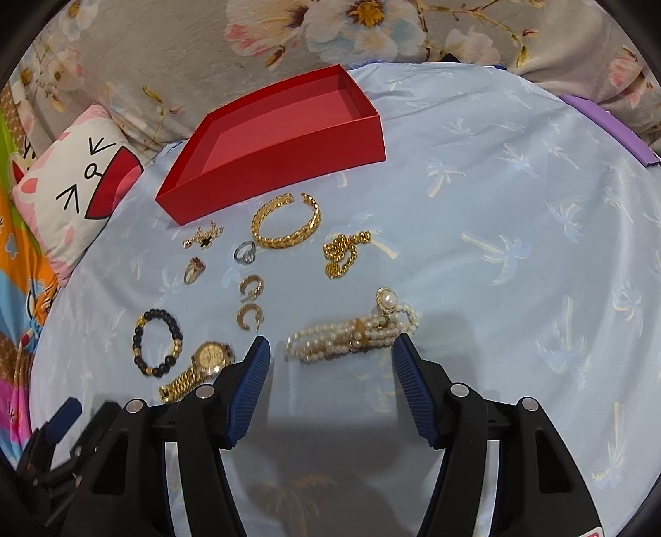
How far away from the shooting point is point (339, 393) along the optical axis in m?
0.12

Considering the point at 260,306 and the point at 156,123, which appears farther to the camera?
the point at 156,123

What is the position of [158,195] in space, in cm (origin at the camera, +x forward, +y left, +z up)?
(22.1, 19.0, 9.0)

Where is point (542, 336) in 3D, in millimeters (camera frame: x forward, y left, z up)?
(100, -112, -31)

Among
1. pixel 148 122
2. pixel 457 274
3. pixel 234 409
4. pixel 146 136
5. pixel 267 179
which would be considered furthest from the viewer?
pixel 146 136

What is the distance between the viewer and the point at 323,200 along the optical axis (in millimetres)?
206

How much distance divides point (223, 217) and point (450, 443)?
253 mm

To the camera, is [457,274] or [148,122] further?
[148,122]

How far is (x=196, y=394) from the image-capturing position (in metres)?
0.07

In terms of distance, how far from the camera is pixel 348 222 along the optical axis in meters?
0.18

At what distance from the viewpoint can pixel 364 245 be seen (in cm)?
16.7

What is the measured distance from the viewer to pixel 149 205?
33.2 cm

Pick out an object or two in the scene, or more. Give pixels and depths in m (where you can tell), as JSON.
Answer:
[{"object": "pearl bracelet", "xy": [355, 335]}, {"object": "gold chain", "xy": [343, 252]}, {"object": "gold cuff", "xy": [289, 223], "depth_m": 0.199}, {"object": "purple strip", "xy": [612, 124]}, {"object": "empty red box", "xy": [285, 141], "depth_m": 0.191}]

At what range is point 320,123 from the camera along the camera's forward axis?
288mm

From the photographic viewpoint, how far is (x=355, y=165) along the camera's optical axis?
0.22m

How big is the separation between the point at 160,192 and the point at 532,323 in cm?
34.3

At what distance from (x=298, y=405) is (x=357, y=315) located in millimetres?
58

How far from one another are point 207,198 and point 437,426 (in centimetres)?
26.2
